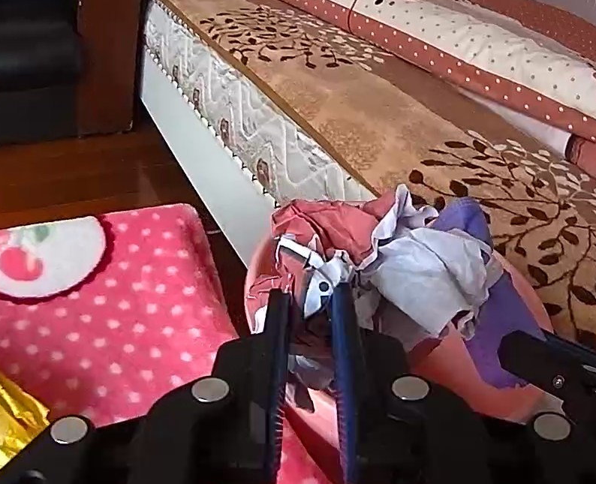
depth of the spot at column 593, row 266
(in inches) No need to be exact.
16 inches

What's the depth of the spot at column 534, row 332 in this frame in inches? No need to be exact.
7 inches

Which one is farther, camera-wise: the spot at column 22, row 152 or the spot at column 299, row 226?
The spot at column 22, row 152

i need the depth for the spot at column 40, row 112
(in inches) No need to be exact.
45 inches

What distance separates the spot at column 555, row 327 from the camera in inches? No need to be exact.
14 inches

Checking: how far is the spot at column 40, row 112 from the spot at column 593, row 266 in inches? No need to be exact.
52 inches

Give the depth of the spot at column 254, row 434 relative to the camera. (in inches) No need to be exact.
3 inches

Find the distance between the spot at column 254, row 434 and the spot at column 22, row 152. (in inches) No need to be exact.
55 inches

